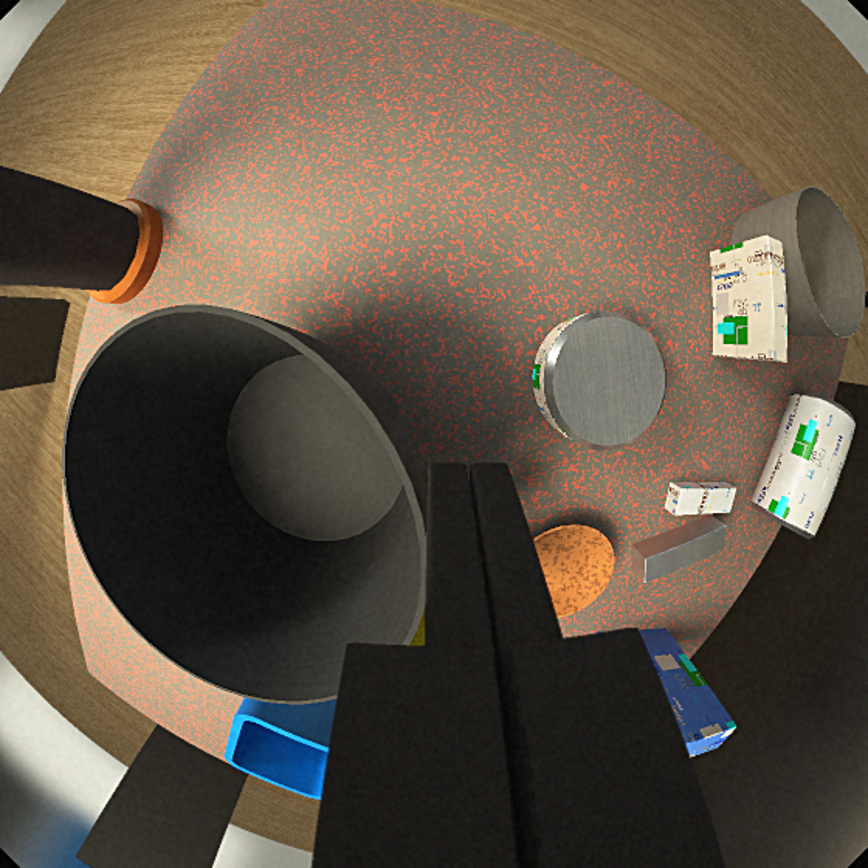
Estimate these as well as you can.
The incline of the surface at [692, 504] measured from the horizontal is 0°.
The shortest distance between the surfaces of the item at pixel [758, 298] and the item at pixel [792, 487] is 0.07 m.
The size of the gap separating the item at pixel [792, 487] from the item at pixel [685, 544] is 0.04 m.
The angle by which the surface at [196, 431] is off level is 82°.
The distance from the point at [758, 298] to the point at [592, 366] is 0.14 m.
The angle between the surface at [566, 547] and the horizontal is 0°.
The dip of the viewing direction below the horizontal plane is 78°.
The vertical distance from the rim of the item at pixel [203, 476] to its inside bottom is 0.13 m.
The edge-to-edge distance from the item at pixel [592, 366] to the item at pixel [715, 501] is 0.07 m.
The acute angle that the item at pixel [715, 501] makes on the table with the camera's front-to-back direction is 89°.
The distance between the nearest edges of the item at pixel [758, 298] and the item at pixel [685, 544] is 0.13 m.
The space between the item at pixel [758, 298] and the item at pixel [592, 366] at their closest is 0.07 m.
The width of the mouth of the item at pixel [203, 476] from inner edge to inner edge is 0.16 m.
